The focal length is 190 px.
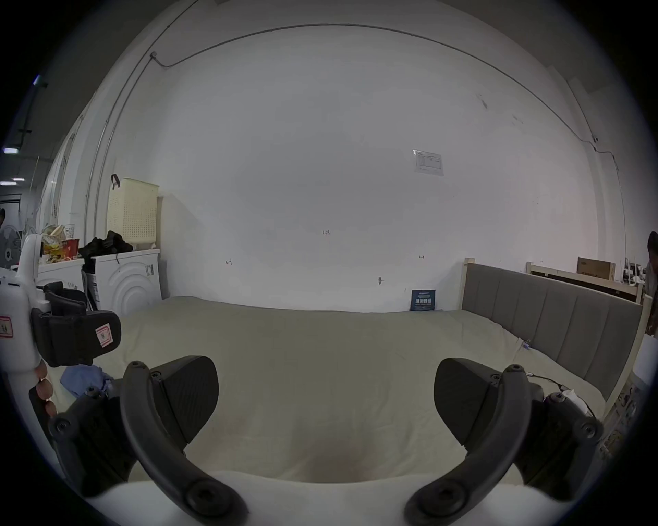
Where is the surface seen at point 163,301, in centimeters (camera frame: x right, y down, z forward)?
(-110.4, 25.4, 98.0)

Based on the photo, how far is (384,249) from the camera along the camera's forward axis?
45.03 inches

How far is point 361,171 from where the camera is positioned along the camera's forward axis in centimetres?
109.7

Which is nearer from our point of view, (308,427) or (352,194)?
(308,427)

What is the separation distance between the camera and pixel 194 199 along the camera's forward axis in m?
1.141

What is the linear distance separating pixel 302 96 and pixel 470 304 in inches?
70.59

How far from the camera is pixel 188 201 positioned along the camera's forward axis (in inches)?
45.03

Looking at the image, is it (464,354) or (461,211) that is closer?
(464,354)

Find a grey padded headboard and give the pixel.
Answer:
(555, 320)

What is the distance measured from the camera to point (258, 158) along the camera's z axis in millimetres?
1104

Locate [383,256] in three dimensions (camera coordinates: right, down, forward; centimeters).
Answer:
(33.0, -4.1, 114.8)

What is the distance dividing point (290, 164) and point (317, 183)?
0.222 meters

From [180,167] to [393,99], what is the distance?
5.549 feet

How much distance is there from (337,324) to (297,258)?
463mm

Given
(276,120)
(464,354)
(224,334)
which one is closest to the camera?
(464,354)

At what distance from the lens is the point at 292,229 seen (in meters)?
1.146

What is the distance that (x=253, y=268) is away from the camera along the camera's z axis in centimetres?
117.7

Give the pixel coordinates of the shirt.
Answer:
(83, 379)

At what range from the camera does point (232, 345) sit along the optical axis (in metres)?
0.644
